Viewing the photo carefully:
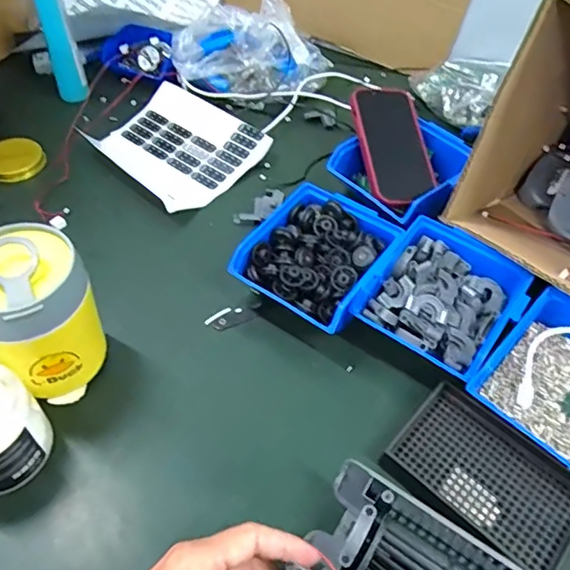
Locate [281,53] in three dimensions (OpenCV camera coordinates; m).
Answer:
(-0.005, -0.332, 0.760)

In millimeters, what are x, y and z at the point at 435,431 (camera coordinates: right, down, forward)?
(122, 119, 451)

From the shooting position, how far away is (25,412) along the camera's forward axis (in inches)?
15.56

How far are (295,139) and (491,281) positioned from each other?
32.8 cm

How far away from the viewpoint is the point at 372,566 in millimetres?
360

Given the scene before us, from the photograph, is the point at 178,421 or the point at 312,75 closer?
the point at 178,421

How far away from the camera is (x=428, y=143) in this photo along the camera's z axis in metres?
0.646

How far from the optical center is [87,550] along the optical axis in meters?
0.398

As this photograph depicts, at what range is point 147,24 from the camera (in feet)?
2.744

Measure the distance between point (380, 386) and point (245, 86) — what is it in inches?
19.48

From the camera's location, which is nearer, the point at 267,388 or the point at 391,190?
the point at 267,388

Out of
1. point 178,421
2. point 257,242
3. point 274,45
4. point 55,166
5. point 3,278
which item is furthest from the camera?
point 274,45

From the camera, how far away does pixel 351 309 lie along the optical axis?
1.605 feet

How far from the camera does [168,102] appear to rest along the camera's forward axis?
2.447ft

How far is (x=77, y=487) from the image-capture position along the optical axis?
1.390 ft

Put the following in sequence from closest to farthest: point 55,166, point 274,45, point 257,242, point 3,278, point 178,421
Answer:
point 3,278 < point 178,421 < point 257,242 < point 55,166 < point 274,45

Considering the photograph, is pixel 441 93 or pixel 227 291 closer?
pixel 227 291

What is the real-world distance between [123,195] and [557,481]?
514mm

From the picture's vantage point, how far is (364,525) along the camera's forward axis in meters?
0.364

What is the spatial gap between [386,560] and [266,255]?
0.903 feet

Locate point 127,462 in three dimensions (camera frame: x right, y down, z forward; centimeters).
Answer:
(-12.8, 14.4, 43.9)

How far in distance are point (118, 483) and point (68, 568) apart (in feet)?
0.213

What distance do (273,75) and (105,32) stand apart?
0.863 ft
